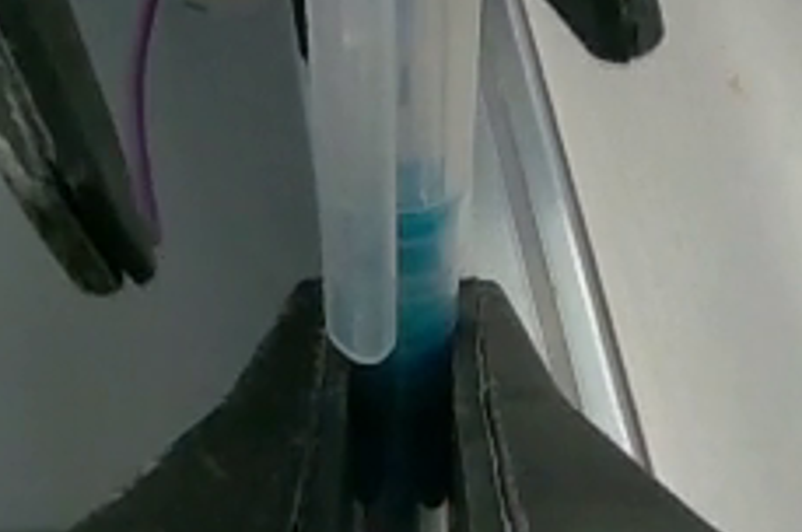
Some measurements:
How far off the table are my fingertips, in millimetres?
194
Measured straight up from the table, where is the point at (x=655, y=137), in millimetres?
0
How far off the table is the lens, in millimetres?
299
